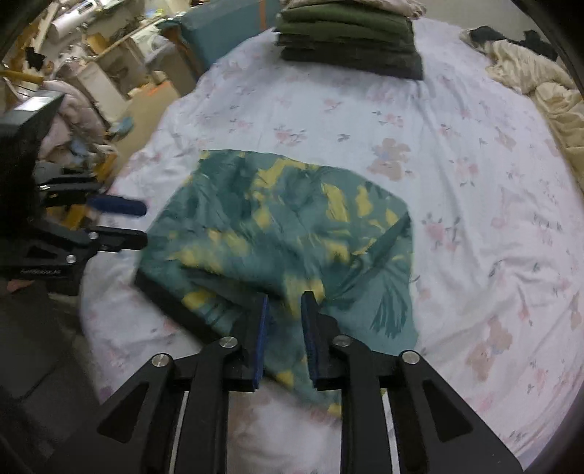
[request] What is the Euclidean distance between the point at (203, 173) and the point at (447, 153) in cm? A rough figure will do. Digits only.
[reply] 34
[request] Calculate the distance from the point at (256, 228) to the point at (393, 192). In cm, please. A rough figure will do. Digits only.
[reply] 16
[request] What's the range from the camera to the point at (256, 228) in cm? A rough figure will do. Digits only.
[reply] 22
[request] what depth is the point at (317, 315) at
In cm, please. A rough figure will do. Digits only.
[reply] 10
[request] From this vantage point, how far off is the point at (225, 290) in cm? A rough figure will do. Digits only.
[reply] 20
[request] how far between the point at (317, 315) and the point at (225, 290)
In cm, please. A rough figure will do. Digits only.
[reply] 12
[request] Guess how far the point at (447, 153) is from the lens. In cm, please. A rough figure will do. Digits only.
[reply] 23
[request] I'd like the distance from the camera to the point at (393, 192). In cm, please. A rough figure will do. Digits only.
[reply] 23
